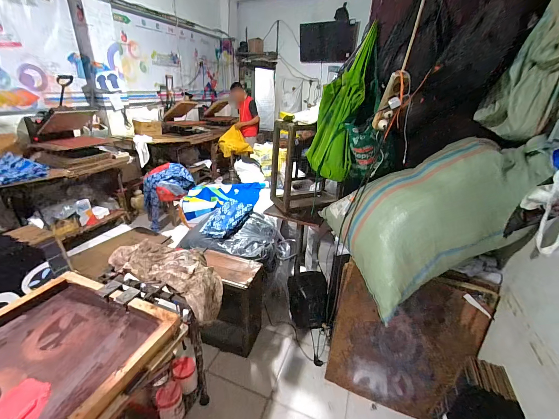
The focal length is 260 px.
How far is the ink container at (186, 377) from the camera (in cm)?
123.6
